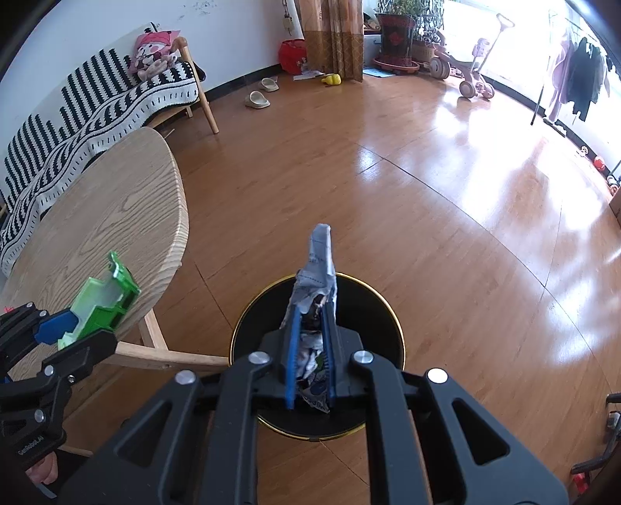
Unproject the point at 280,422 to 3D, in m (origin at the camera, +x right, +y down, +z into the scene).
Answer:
(-0.043, 0.227, 0.266)

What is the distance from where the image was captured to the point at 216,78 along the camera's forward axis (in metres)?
1.470

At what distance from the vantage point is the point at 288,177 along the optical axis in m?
0.875

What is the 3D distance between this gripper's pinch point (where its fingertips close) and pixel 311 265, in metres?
0.031

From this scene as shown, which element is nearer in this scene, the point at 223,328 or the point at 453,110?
the point at 223,328

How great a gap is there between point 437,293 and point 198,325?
671 millimetres

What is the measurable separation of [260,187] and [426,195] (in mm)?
613

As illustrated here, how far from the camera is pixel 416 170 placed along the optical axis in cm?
83.3

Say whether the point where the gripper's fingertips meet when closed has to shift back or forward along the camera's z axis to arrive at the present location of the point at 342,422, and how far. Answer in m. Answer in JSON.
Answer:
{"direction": "forward", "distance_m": 0.162}

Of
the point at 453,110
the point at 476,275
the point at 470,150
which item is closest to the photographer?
the point at 476,275

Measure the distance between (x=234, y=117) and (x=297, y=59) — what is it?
959mm

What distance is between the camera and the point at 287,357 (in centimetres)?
7.8

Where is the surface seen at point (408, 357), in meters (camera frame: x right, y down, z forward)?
(0.234, 0.245, 0.503)

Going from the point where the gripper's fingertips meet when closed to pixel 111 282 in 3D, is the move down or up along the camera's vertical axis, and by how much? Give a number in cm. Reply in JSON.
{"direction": "up", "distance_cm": 2.2}

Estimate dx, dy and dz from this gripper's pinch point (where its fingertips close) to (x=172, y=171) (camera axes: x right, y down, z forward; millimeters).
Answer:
(-171, -139, 113)

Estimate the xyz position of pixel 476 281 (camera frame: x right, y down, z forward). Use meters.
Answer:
(0.485, 0.074, 0.576)

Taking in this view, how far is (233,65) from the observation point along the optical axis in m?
1.453

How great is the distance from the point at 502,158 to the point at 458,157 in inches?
12.98

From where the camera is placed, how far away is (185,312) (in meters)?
0.626

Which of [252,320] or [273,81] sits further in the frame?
[273,81]

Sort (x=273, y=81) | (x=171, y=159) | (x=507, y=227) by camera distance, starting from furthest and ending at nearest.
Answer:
1. (x=273, y=81)
2. (x=507, y=227)
3. (x=171, y=159)

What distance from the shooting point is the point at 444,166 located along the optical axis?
0.838 meters

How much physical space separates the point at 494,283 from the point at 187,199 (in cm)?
116.8

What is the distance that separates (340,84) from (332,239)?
4.539 ft

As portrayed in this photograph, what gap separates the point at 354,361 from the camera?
73 millimetres

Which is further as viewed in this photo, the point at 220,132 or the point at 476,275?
the point at 220,132

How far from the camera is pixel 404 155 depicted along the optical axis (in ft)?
2.915
